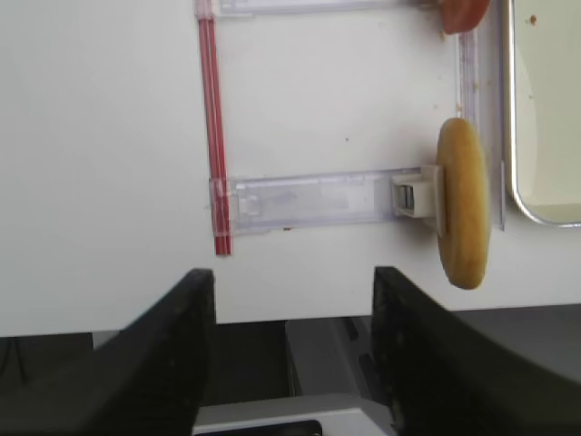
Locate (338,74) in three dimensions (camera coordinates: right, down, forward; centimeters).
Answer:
(3.0, -8.0, 29.0)

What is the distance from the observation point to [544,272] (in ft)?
1.00

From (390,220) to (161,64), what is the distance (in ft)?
0.60

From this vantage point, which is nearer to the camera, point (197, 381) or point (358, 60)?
point (197, 381)

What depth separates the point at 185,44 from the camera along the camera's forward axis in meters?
0.29

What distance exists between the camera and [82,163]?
0.29 meters

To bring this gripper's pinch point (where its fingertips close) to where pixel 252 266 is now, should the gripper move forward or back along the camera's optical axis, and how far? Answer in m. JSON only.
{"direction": "forward", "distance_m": 0.180}

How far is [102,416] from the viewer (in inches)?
2.19

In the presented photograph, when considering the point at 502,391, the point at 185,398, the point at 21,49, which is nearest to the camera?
the point at 502,391

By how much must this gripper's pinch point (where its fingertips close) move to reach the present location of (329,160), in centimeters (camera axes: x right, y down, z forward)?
(2.4, -5.2, 17.4)

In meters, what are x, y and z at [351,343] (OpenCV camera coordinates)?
(0.062, 0.151, 0.460)

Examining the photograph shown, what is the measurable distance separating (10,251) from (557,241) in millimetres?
366

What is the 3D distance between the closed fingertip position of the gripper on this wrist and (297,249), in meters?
0.18

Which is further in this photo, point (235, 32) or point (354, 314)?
point (354, 314)

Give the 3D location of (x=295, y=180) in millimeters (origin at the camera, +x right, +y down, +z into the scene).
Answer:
(3, -11, 296)

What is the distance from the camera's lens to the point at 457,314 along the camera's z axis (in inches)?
12.42

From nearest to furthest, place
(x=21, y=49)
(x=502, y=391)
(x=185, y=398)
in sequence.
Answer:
(x=502, y=391), (x=185, y=398), (x=21, y=49)

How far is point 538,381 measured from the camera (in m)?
0.07

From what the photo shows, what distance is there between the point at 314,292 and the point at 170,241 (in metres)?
0.10

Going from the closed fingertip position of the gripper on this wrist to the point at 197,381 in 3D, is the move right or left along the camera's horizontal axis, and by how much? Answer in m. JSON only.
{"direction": "left", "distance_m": 0.023}

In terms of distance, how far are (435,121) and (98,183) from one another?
0.739 ft

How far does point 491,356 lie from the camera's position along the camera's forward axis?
7.4 cm

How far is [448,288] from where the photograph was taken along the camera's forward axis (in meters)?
0.31

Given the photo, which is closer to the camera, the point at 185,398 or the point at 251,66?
the point at 185,398

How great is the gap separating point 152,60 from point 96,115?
0.166 feet

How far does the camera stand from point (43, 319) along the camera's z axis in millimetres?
301

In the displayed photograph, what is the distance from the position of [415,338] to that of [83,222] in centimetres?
26.4
